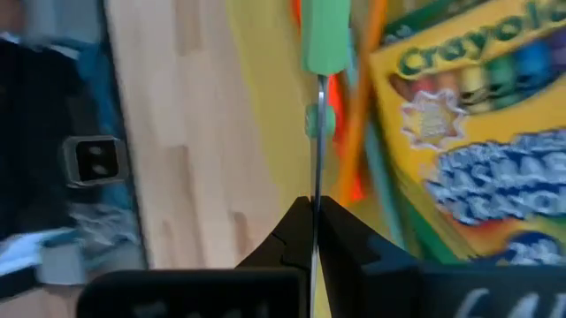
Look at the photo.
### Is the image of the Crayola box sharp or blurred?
Blurred

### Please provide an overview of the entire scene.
A black gripper at the bottom of the view is positioned over a light wooden surface, in line with a thin metal rod that has a green end. To the right are a yellow and green Crayola box and several orange, red and teal slender items, while the left side shows a blurred, darker area beyond the edge of the surface.

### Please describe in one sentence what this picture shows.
A close view from above a wooden surface shows a black gripper near a thin metal rod with a green end, beside a yellow Crayola box and several colourful slender items.

### Give me the depth of the point near (327, 35). Measure in cm.
8.3 cm.

